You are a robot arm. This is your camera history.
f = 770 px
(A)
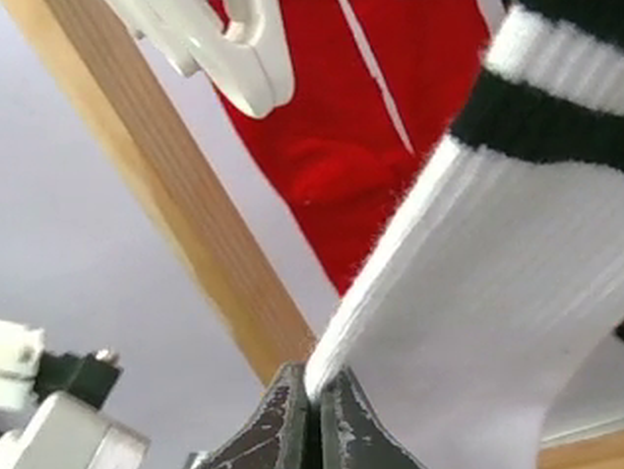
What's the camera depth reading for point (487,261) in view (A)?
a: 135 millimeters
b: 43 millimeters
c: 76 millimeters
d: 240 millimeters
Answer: a
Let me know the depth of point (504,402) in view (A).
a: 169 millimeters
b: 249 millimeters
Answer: a
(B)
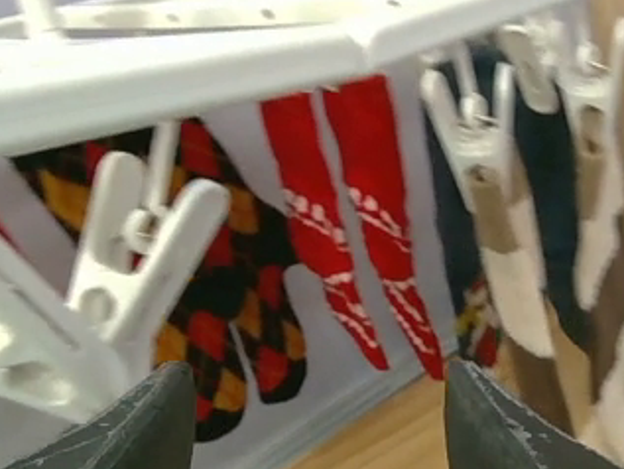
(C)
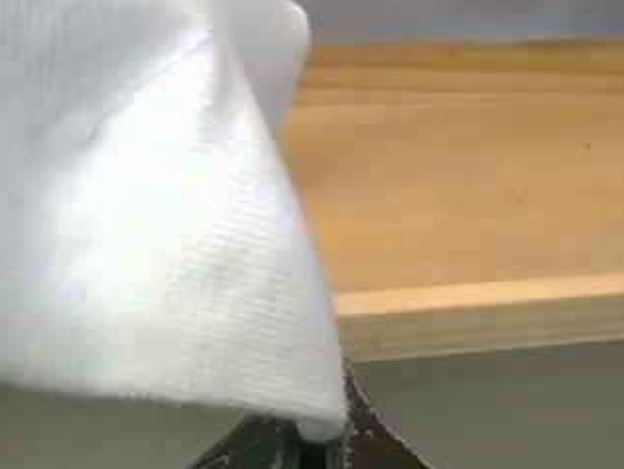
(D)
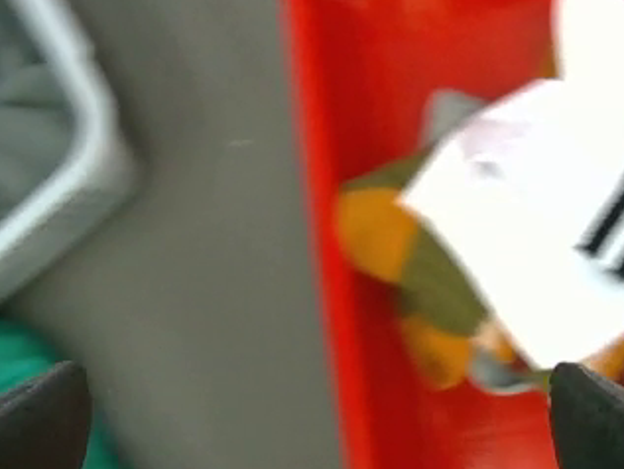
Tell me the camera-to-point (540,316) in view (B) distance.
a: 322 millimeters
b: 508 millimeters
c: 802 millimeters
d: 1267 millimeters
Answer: a
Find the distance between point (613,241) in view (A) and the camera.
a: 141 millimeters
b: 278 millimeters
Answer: a
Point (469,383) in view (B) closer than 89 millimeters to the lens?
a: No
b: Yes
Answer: a
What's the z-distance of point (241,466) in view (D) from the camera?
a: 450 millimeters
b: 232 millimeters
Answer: a
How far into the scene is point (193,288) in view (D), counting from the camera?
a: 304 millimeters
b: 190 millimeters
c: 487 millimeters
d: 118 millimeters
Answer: c
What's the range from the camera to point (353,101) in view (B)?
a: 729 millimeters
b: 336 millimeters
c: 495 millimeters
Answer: c
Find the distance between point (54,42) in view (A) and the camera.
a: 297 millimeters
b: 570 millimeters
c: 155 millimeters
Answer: a
